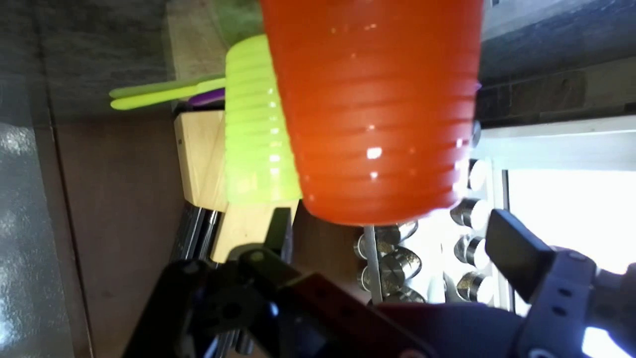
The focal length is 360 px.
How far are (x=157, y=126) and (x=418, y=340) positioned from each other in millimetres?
523

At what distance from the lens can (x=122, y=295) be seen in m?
0.505

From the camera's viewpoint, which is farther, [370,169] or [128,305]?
[128,305]

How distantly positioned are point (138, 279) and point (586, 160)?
0.635m

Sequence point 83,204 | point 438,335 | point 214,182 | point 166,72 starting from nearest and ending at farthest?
1. point 438,335
2. point 166,72
3. point 214,182
4. point 83,204

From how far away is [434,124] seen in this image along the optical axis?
10.4 cm

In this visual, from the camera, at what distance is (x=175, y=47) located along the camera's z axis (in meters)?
0.197

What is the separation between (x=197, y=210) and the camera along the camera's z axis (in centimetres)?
44.2

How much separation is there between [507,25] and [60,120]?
1.516 ft

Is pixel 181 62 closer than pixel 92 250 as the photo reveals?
Yes

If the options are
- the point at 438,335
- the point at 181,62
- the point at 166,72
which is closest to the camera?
the point at 438,335

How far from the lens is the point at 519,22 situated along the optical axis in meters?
0.228

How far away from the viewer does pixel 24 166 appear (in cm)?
45.6

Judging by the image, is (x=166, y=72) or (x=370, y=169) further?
(x=166, y=72)

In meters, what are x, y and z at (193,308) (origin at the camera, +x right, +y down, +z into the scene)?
(-0.032, 0.032, 0.091)

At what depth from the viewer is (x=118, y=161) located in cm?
49.9

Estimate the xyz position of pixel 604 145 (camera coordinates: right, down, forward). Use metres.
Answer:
(0.353, -0.043, 0.454)

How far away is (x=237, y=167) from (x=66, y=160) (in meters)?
0.401

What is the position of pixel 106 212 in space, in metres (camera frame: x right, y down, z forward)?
(-0.290, 0.043, 0.494)

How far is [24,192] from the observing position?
1.498 ft

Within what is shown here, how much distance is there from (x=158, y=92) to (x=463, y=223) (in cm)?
42.1

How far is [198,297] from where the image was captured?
9.6 cm

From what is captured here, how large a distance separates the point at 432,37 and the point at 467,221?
1.495 ft
